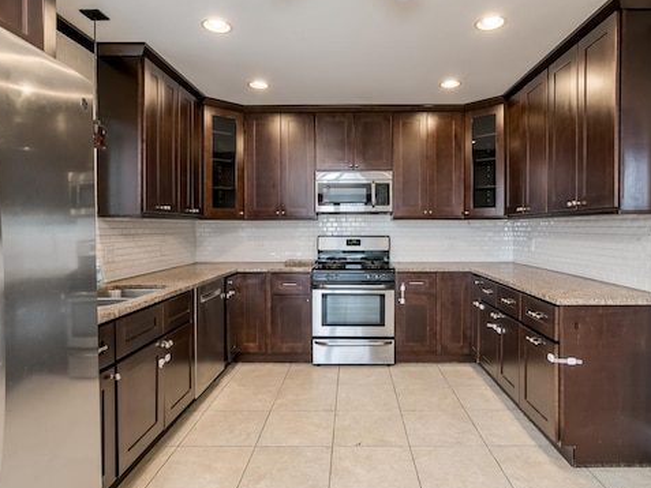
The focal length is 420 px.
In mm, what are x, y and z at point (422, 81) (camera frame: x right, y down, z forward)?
(791, -1324, 3293)

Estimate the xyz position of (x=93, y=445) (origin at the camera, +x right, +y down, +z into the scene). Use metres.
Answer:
(-0.79, 0.69, 1.50)

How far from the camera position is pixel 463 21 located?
2.30 metres

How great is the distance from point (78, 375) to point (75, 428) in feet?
0.55

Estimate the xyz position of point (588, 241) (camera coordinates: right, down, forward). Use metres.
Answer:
(1.94, -0.02, 2.94)

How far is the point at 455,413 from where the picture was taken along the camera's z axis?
2874 mm

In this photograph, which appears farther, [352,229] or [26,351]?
[352,229]

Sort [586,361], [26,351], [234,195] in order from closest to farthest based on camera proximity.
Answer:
[26,351], [586,361], [234,195]

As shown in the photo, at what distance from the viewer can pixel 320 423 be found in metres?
2.80

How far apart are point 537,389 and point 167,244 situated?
3.16 meters

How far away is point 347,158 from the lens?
13.4 ft

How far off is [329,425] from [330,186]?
2.20 metres

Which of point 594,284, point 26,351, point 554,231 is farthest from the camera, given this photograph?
point 554,231

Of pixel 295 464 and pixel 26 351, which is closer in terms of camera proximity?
pixel 26 351

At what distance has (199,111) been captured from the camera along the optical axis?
3.85m

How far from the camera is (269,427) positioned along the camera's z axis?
2.77 m

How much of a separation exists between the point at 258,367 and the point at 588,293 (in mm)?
2814

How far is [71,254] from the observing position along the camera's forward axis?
1339 millimetres

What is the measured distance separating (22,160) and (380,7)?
1.82 meters

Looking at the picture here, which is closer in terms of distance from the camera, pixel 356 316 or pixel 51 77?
pixel 51 77

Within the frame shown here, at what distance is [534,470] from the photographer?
7.21 ft

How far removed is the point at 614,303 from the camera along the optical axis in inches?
85.0

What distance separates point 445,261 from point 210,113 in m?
2.76
